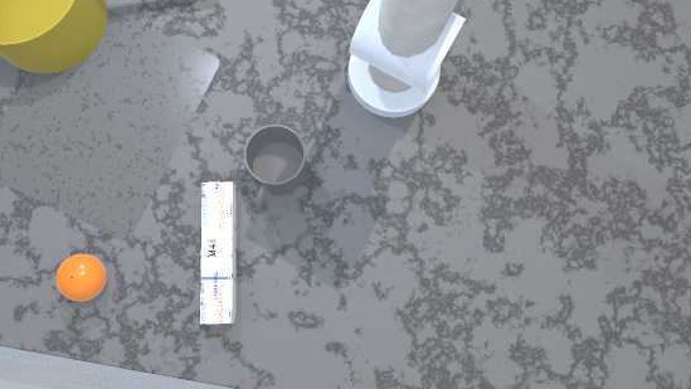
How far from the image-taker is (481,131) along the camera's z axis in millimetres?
875

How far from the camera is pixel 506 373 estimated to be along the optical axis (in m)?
0.817

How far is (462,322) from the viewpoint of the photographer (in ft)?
2.707

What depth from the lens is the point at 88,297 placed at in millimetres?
760

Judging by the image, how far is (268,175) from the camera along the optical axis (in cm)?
84.0

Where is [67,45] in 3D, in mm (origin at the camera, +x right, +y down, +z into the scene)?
(-420, -224, 799)

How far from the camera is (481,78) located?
889 mm

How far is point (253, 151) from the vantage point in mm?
813

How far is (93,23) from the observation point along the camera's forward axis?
0.824 meters

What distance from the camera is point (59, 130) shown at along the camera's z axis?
83.6 centimetres

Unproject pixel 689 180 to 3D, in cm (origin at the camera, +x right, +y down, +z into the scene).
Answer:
(51.9, -2.1, 88.0)
